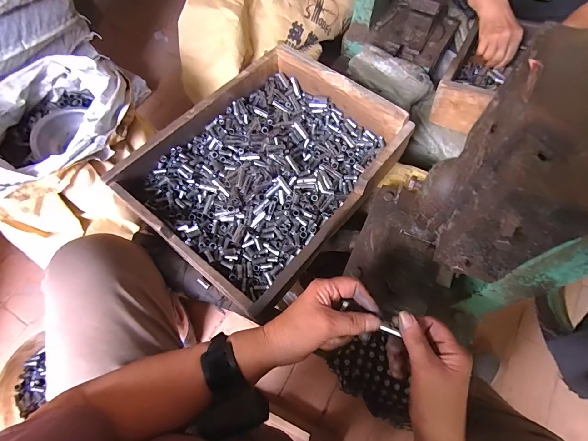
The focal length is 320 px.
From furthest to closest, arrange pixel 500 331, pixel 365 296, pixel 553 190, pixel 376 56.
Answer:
pixel 500 331
pixel 376 56
pixel 365 296
pixel 553 190

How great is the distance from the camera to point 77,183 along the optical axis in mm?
613

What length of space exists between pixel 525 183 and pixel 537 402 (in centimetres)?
86.7

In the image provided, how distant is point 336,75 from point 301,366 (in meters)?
0.713

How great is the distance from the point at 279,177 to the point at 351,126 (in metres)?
0.201

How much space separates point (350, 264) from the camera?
53.4 cm

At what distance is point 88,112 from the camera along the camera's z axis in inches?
23.76

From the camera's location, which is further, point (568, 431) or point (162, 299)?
point (568, 431)

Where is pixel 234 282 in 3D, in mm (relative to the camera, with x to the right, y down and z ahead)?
(-97, 101, 513)

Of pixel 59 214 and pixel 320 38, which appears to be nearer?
pixel 59 214

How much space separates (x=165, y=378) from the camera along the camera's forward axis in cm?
32.5

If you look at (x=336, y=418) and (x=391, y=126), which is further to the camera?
(x=336, y=418)

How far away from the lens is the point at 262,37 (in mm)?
878

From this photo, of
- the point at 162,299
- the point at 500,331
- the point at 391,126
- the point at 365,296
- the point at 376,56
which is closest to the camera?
the point at 365,296

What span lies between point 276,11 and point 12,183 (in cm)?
74.9

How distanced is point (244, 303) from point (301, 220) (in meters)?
0.180

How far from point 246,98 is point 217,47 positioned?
0.968 feet

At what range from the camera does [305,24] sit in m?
0.883

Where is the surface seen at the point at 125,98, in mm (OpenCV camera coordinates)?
(-347, -251, 651)

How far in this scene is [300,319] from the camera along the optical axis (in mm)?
338

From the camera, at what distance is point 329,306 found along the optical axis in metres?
0.354

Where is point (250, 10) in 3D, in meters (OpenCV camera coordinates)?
(-0.121, -0.579, 0.870)

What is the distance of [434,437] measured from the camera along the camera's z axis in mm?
305
